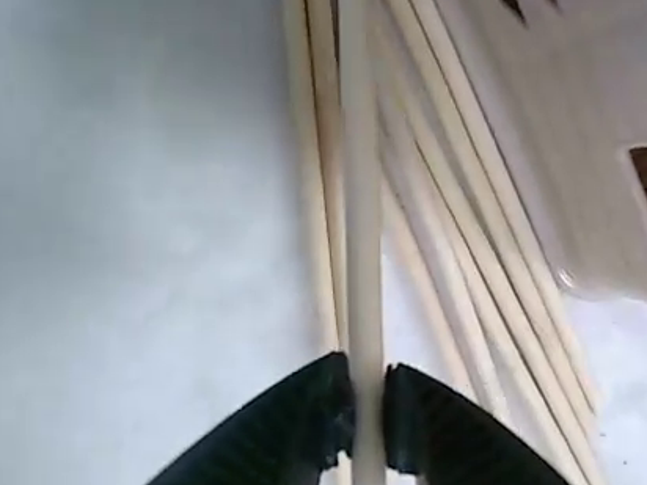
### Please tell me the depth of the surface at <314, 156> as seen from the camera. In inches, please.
7.3in.

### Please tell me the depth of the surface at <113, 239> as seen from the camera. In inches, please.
7.2in.

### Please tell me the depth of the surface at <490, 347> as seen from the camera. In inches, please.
7.6in.

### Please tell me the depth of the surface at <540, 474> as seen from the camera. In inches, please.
3.9in.

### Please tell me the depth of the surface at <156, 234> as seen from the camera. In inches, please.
7.2in.

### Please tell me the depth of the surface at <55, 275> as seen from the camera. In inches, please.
7.1in.

